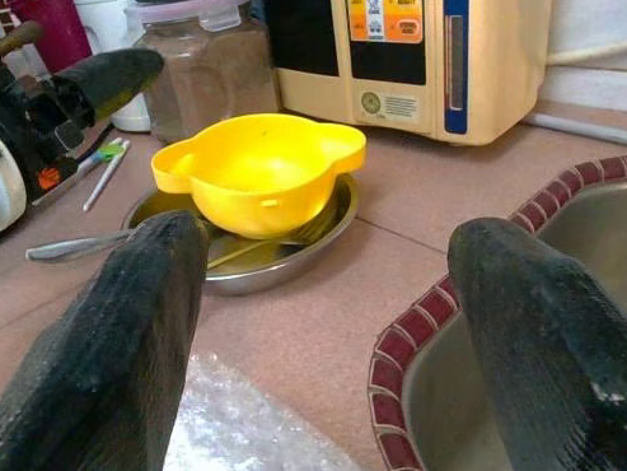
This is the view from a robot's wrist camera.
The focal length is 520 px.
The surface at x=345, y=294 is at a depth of 307 millimetres.
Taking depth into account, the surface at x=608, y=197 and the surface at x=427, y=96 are 150 millimetres apart.
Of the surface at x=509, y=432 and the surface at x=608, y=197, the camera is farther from the surface at x=608, y=197.
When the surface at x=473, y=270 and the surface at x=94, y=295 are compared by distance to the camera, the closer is the surface at x=94, y=295.
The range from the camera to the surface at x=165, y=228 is 88 millimetres.
